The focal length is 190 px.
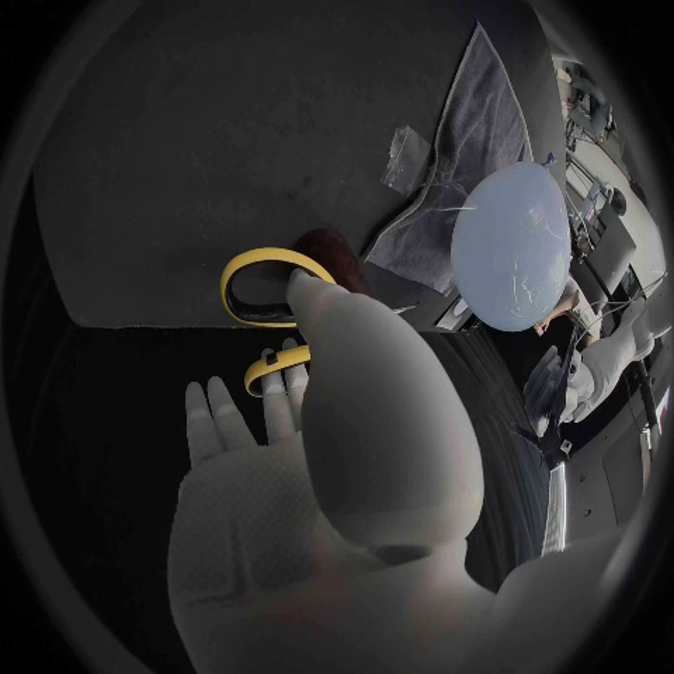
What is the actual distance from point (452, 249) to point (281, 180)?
24.7 cm

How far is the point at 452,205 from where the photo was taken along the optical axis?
0.768 feet

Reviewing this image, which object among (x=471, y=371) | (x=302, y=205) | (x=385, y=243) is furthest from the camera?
(x=471, y=371)

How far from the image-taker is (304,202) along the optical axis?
0.606ft

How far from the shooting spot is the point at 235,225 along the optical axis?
0.568 ft

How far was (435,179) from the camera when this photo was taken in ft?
0.62

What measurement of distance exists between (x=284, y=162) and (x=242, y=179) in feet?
0.14

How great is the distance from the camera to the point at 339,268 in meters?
0.18

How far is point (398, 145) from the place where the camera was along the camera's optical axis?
0.16 m

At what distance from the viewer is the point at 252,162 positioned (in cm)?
13.8

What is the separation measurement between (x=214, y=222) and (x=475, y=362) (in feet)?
6.78

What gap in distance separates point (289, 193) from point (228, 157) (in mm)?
69

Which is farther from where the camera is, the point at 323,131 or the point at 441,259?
the point at 441,259

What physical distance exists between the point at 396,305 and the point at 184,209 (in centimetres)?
37.8

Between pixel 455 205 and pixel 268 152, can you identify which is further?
pixel 455 205

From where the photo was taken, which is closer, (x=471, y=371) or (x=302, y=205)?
(x=302, y=205)

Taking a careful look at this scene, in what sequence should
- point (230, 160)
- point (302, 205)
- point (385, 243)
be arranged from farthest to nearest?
point (385, 243), point (302, 205), point (230, 160)

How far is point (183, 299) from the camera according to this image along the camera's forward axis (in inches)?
7.92

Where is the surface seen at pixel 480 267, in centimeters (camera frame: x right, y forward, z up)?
(18.4, 18.7, 6.7)

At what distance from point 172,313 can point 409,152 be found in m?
0.35

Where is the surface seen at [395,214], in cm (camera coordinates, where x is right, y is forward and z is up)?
(8.4, 22.9, 13.2)

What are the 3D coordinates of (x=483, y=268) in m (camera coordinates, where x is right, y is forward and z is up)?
(0.186, 0.184, 0.065)

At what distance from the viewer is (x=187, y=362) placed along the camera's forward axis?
8.77 inches
